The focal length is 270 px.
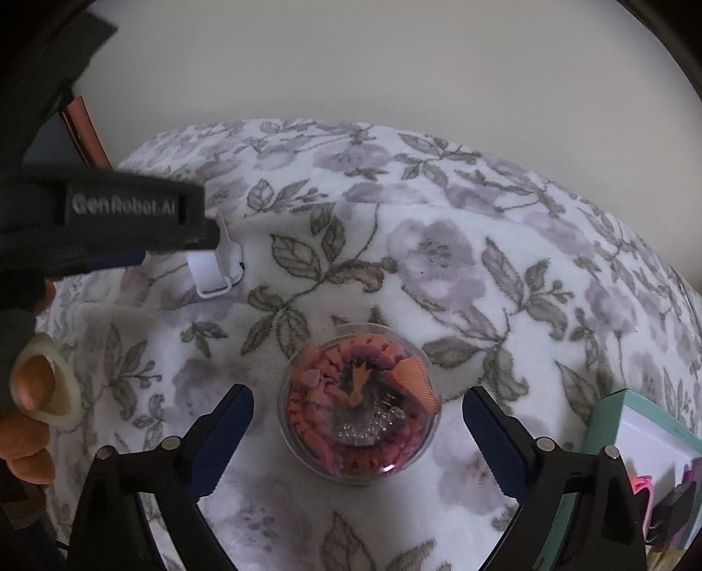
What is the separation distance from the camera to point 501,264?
0.536 feet

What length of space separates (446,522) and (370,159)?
0.286m

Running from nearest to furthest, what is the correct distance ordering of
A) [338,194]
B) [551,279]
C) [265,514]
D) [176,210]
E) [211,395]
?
[176,210] → [265,514] → [211,395] → [551,279] → [338,194]

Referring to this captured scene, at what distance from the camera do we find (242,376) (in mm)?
138

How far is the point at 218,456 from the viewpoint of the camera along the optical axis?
0.073 m

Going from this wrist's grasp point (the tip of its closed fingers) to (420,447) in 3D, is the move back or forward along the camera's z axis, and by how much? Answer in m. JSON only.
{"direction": "back", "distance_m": 0.037}

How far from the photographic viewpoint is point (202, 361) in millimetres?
143

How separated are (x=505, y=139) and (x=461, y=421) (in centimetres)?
29.7

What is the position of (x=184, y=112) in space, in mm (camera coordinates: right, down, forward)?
(-377, -433, 382)

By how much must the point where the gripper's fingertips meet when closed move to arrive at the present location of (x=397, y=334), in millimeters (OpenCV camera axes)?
(21, -24, 11)

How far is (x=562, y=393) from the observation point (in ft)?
0.392

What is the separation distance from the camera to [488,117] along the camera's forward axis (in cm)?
21.9

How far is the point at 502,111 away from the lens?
205 millimetres

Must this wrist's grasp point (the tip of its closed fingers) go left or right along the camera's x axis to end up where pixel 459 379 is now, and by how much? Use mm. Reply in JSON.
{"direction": "right", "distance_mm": 53}

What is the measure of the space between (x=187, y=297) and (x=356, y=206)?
140 mm

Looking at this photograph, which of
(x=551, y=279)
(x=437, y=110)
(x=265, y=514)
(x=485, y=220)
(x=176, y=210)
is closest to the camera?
(x=176, y=210)

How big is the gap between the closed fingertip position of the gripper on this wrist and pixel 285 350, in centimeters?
4.5

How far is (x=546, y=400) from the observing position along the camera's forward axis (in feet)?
0.392

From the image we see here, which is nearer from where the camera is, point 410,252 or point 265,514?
point 265,514

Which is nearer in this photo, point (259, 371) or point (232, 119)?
point (259, 371)

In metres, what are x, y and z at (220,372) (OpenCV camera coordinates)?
(-0.078, 0.036, 0.139)

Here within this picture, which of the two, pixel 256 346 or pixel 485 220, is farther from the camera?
pixel 485 220

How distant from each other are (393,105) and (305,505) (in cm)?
38.7

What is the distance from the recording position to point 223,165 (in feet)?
0.844

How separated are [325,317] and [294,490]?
9.6 cm

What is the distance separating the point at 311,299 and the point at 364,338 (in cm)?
5.7

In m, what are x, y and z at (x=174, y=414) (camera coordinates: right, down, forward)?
(-0.109, 0.063, 0.126)
